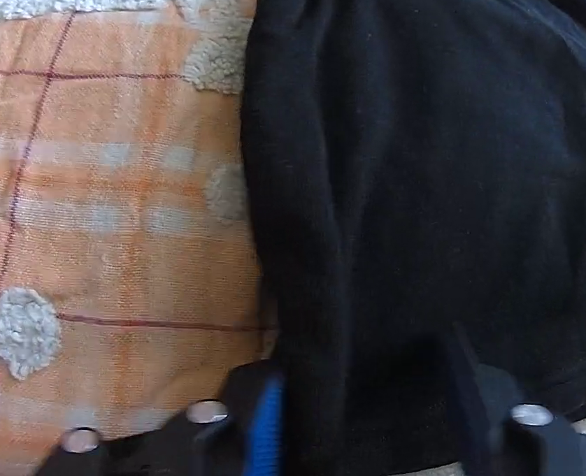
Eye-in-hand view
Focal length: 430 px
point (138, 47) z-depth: 13.1 centimetres
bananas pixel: Not in this picture
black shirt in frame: Yes
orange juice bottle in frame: No
